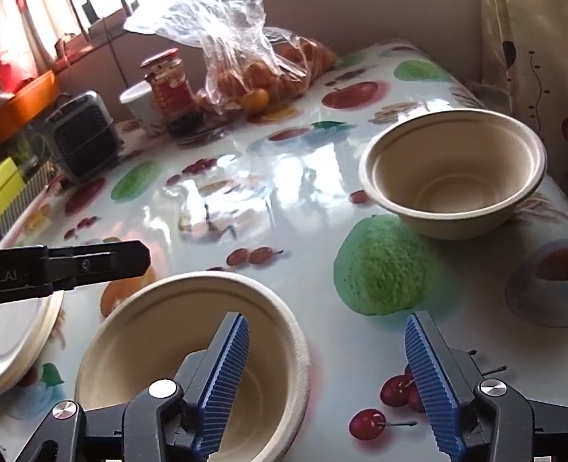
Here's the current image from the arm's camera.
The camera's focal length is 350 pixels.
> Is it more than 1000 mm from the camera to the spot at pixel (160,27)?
No.
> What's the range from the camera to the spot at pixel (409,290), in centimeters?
21.3 cm.
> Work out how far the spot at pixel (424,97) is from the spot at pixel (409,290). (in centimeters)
27.3 cm.
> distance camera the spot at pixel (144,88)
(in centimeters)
54.4 cm.
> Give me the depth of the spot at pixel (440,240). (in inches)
9.1 in.
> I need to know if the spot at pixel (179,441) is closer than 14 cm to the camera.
Yes.
